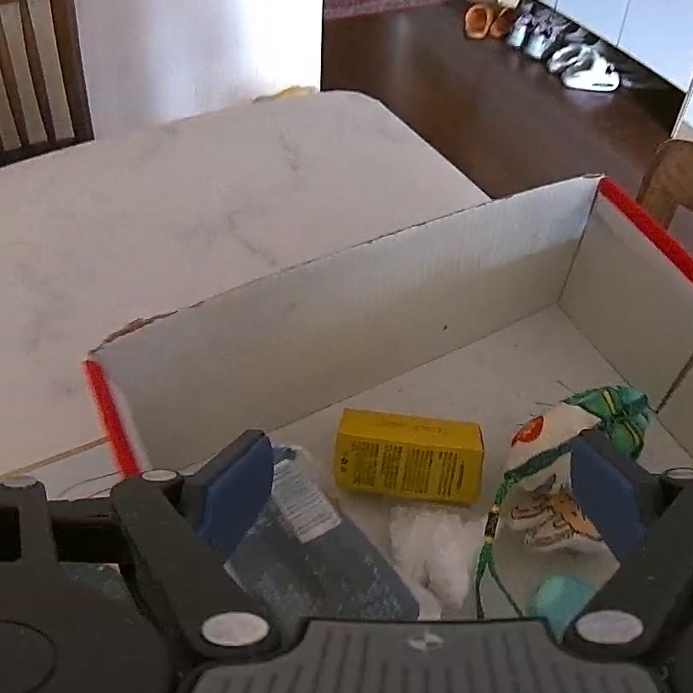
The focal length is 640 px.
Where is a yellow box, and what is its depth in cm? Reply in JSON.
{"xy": [385, 453], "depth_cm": 29.2}
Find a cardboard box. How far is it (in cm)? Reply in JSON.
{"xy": [494, 311], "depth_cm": 37.9}
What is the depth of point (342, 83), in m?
2.069
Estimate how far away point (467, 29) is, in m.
2.405
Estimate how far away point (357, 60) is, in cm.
218.7
